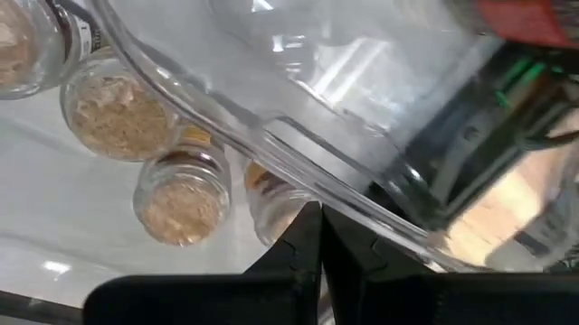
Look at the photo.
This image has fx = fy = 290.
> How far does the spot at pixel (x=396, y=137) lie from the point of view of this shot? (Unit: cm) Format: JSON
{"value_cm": 20.4}
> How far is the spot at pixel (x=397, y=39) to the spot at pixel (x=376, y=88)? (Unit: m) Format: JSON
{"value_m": 0.030}
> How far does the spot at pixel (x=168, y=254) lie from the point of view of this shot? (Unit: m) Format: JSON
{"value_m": 0.208}
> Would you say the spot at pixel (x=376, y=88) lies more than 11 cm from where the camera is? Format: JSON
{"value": true}
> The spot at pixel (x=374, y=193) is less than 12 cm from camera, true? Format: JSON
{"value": false}
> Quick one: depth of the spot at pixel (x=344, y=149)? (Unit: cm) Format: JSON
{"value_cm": 19.8}
